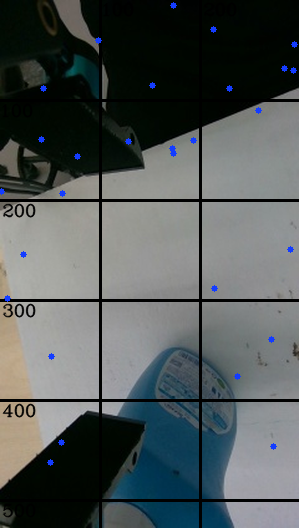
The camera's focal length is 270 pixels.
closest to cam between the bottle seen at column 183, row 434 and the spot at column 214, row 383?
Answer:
bottle seen at column 183, row 434
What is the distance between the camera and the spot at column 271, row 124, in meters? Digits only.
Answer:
0.257
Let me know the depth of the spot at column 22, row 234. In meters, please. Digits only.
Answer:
0.340
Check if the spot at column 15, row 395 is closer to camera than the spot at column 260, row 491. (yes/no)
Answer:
no
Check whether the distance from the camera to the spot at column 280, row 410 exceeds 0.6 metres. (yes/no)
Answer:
no
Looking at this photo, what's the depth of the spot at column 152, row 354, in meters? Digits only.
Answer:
0.292
